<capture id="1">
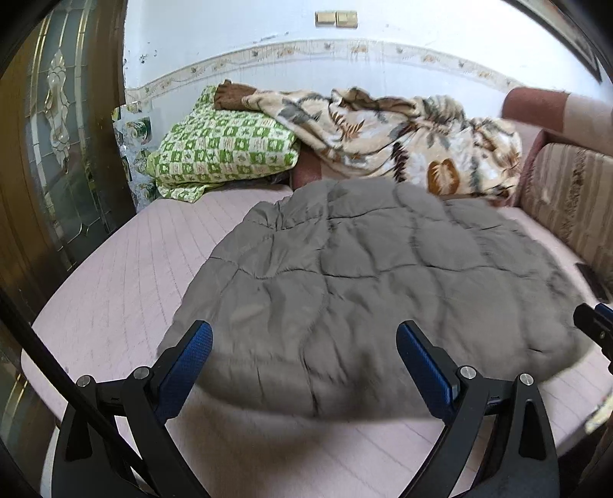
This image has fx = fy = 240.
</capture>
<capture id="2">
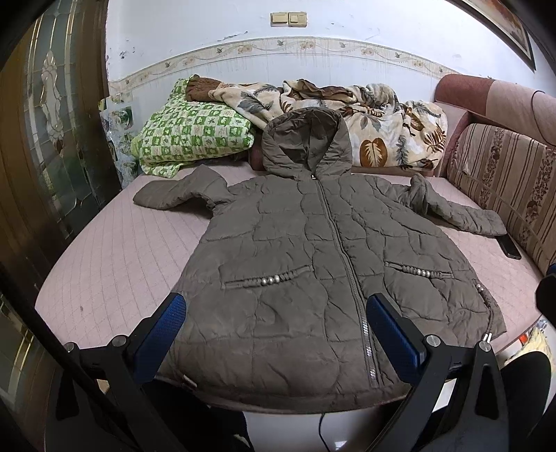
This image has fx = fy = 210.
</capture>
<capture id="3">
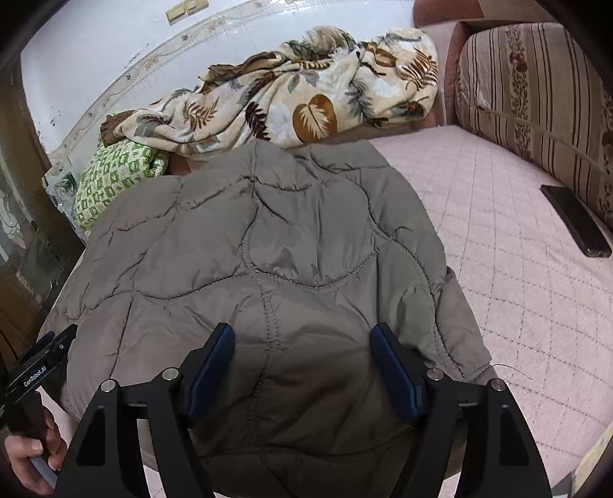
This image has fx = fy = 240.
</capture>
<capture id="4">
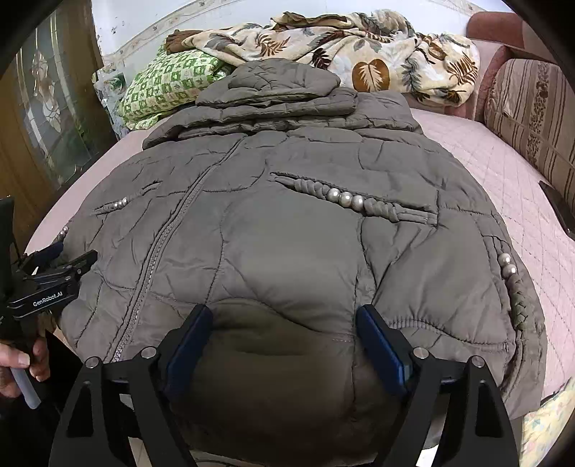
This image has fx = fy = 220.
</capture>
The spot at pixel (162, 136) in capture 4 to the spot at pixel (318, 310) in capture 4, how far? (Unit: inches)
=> 15.6 inches
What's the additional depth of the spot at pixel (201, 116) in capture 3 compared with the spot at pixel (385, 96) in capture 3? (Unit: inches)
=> 3.6 inches
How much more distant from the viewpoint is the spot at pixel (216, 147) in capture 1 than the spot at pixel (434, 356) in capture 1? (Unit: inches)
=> 20.5 inches
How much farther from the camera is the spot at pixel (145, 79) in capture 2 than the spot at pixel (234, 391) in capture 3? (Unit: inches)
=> 27.9 inches
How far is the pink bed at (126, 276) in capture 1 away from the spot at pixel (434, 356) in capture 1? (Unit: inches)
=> 19.5 inches
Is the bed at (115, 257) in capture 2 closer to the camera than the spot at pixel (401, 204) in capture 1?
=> no
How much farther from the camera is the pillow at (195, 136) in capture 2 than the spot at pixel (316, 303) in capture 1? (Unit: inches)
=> 19.0 inches
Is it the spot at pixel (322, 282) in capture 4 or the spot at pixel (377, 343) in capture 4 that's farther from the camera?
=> the spot at pixel (322, 282) in capture 4
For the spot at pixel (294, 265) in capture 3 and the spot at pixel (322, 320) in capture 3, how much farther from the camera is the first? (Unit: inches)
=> 1.1 inches
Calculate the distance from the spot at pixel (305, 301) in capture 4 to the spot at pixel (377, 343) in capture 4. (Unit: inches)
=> 1.5 inches
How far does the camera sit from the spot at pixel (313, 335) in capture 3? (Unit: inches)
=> 4.2 inches
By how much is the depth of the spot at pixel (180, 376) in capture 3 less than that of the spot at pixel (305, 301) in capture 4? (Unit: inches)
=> 1.3 inches
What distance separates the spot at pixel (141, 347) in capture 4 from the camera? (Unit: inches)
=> 3.7 inches
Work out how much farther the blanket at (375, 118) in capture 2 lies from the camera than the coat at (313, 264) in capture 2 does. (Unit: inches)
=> 15.4 inches
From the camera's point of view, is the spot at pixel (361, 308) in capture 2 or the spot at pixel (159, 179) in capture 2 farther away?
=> the spot at pixel (159, 179) in capture 2
